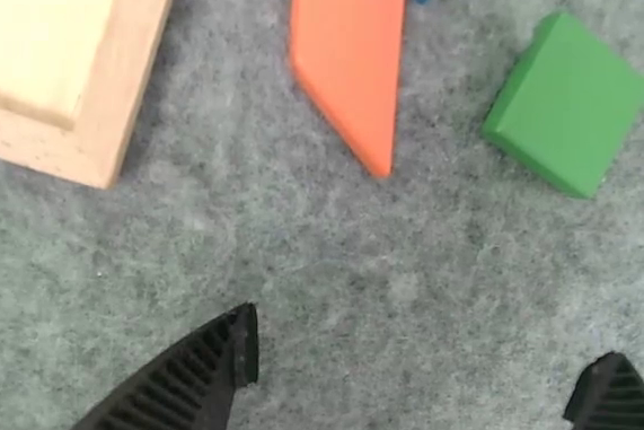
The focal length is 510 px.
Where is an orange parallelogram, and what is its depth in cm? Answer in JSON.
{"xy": [351, 47], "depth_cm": 11.7}
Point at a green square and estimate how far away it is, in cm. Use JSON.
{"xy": [566, 104], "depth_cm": 13.1}
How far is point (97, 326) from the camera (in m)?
0.120
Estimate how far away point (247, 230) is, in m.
0.125
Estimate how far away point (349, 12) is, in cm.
11.6
